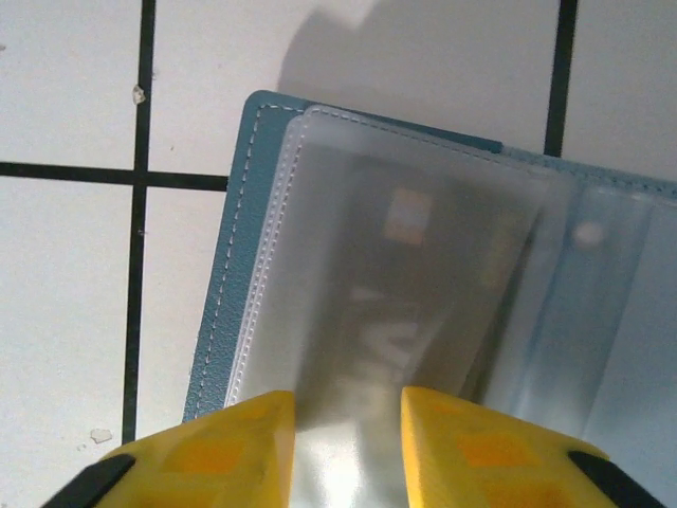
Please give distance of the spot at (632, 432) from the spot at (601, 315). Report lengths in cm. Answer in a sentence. From the spot at (632, 432) to the spot at (601, 315) it is 2.7 cm.
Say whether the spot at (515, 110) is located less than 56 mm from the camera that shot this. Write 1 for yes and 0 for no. 0
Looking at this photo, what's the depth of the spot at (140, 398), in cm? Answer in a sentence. The spot at (140, 398) lies at roughly 11.1 cm from the camera.
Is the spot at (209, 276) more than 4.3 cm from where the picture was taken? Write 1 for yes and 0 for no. 1
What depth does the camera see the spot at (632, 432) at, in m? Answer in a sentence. The depth of the spot at (632, 432) is 0.093 m.
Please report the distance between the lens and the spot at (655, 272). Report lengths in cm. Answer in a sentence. The spot at (655, 272) sits 9.1 cm from the camera.
